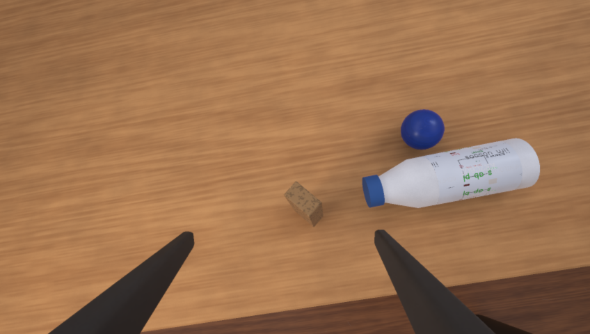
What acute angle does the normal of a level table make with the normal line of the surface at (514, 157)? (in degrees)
2°
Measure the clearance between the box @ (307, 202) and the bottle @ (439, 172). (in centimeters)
5 centimetres
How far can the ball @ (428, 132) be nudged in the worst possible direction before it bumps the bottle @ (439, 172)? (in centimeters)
1 centimetre
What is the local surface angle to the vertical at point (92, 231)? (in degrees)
90°
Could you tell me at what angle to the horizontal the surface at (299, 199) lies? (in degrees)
0°
